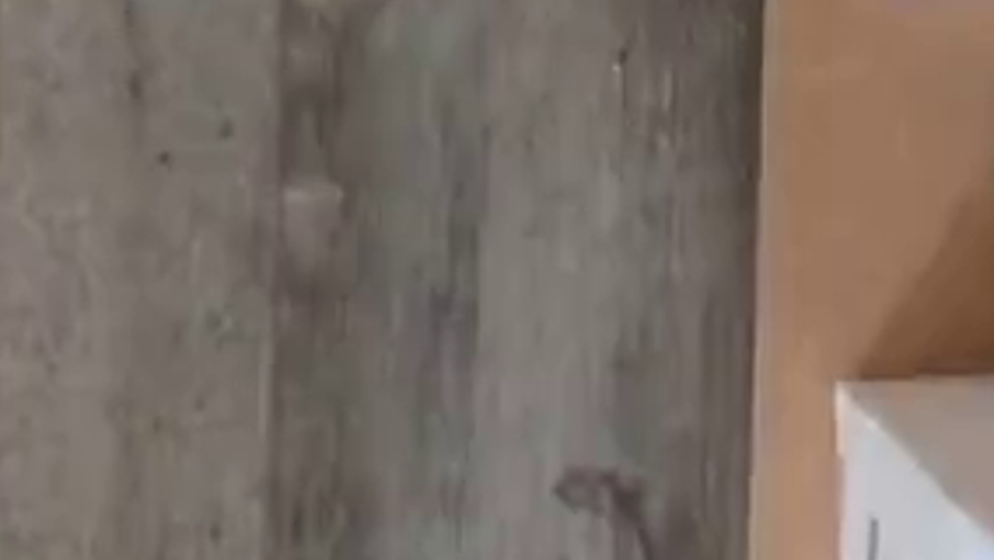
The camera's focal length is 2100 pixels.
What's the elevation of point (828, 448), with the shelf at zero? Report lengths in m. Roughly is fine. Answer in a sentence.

Its height is 0.00 m.

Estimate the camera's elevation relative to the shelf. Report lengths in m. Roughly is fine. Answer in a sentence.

It's 0.37 m up.

